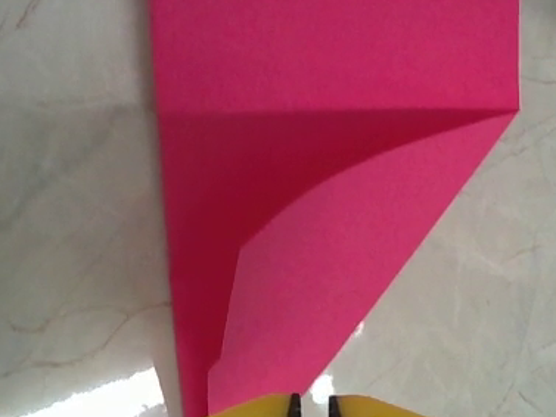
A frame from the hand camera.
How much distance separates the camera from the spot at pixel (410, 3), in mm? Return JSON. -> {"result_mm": 163}
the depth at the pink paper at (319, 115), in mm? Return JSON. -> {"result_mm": 153}
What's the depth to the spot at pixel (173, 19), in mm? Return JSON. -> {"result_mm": 135}
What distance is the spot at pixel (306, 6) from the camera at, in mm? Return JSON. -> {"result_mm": 149}
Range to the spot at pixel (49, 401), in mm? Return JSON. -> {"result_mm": 130}
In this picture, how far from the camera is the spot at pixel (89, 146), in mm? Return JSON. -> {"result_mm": 130}
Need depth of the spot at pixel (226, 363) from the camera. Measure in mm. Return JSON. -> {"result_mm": 147}
